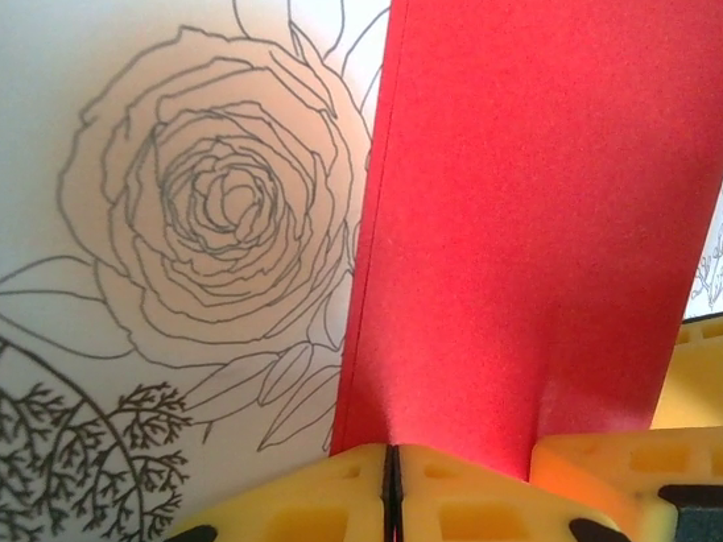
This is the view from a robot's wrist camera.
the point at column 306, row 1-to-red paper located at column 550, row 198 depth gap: 4cm
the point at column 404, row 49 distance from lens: 7cm
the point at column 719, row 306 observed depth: 21cm
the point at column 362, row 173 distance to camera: 8cm
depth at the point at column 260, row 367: 7cm
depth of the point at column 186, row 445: 7cm
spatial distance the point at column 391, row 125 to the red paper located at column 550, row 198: 4cm
